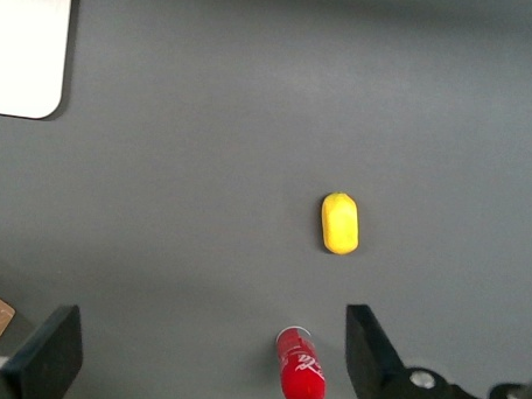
Is the lemon narrow enough to fit between gripper fingers opened all the way to 0.02 metres?
No
Measured from the coke bottle, is the lemon up or down in the camera frame?
up
